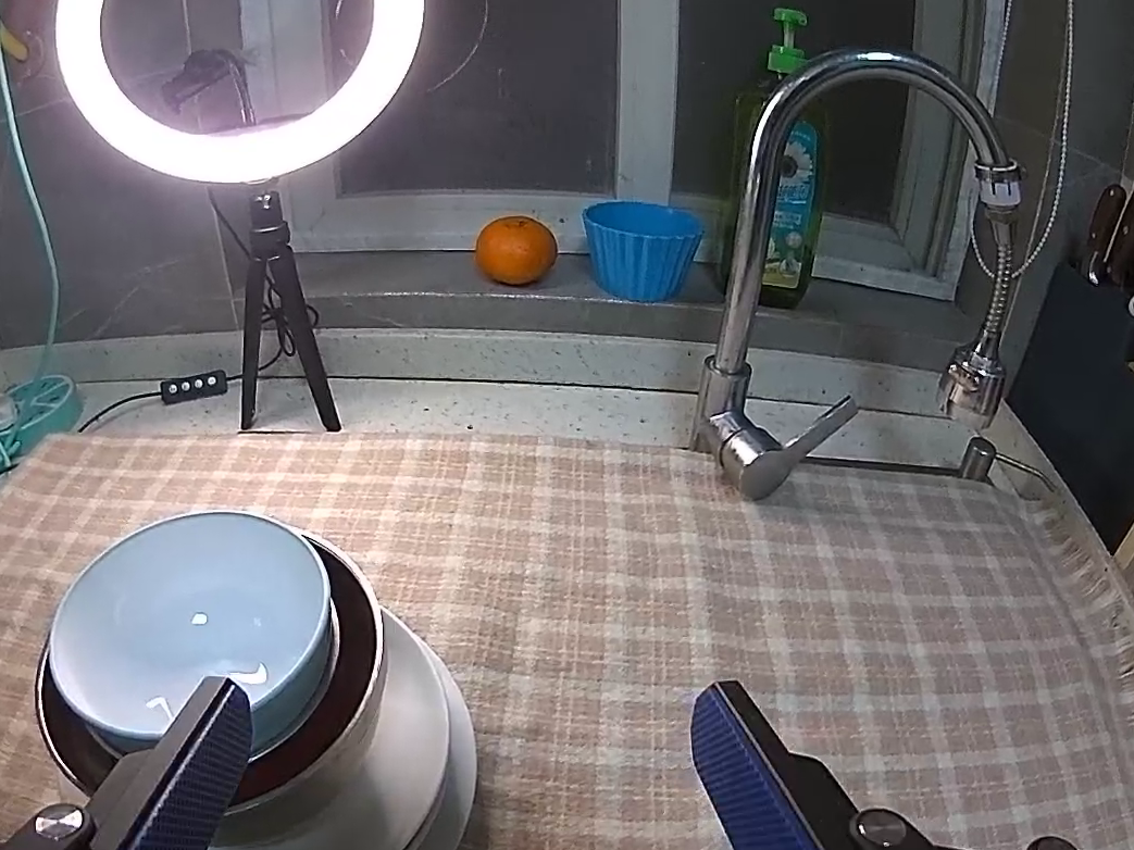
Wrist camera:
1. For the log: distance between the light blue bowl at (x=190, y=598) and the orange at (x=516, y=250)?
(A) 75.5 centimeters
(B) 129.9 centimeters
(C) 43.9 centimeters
C
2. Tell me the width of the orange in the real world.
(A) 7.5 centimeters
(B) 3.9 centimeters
A
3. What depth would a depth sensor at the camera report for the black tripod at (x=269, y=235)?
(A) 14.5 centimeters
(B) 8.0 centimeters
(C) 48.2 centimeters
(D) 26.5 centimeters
C
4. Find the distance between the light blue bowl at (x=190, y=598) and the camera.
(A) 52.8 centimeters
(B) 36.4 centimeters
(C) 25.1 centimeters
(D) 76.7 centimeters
C
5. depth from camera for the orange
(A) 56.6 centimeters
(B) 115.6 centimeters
A
